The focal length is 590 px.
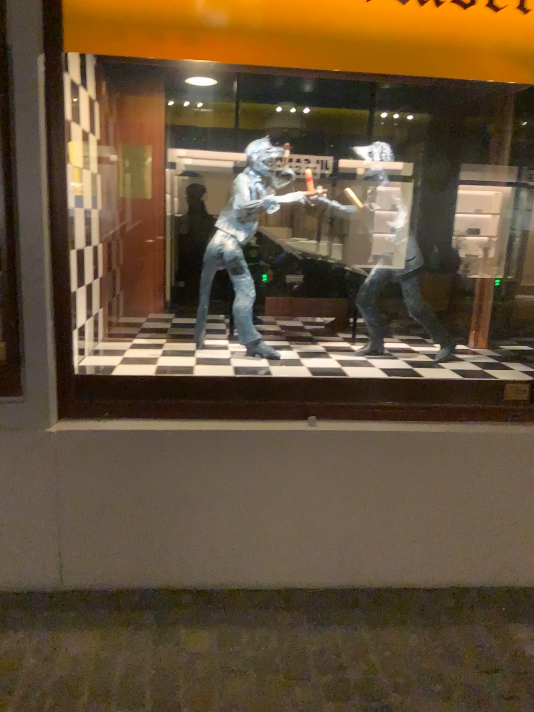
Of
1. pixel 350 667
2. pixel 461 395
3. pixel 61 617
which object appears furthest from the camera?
pixel 461 395

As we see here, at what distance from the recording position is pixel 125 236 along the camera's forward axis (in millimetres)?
2990

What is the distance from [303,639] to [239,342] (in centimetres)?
118

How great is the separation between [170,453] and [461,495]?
114cm

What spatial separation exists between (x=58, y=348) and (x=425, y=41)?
1650 mm

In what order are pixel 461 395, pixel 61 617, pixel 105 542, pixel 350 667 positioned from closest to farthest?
pixel 350 667 < pixel 61 617 < pixel 105 542 < pixel 461 395

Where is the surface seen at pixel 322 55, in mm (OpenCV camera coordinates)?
(192, -989, 2000)

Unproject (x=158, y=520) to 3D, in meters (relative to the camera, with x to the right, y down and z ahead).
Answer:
(-0.40, 0.64, 2.19)

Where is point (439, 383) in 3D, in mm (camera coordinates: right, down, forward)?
(684, 141, 2332)

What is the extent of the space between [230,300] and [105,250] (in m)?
0.81

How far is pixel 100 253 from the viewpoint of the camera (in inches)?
116

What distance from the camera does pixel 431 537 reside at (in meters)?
2.33

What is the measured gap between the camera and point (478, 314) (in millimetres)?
2979

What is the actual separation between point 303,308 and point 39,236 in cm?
217

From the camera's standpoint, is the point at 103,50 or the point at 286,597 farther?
the point at 286,597

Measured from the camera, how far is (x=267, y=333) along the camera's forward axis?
3.32 metres

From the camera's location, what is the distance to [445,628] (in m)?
2.11

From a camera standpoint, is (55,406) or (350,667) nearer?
(350,667)

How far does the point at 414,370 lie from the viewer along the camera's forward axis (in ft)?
7.86

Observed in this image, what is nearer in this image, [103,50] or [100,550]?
[103,50]

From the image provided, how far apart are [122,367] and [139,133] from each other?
4.21ft

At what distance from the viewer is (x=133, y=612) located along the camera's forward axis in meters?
2.09

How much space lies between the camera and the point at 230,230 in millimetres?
2141
